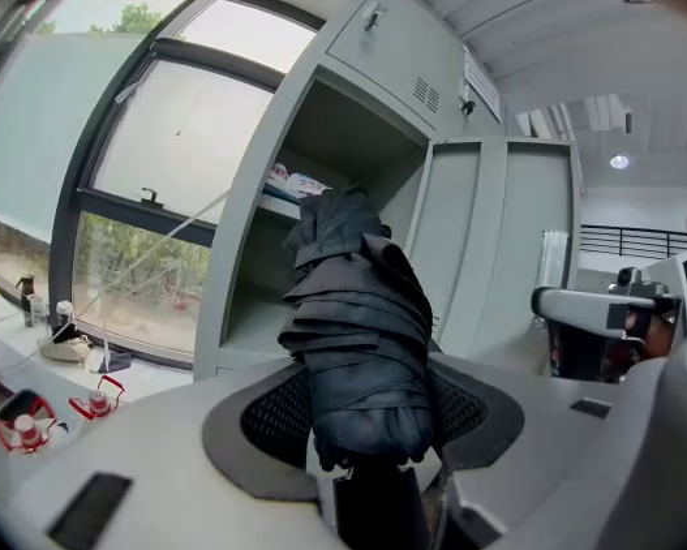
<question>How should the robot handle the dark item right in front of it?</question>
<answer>Grip it firmly but gently around its body so the folded fabric isn't torn or pulled loose.</answer>
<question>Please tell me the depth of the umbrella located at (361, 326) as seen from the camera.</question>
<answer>Roughly 0.091 meters</answer>
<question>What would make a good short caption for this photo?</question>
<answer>Folded umbrella by an open locker</answer>
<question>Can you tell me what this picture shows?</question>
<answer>A wrist or gripper camera looks at a folded black umbrella held in front of an open grey metal locker, with large windows to the left.</answer>
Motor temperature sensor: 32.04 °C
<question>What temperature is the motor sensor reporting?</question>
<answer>32.04 °C</answer>
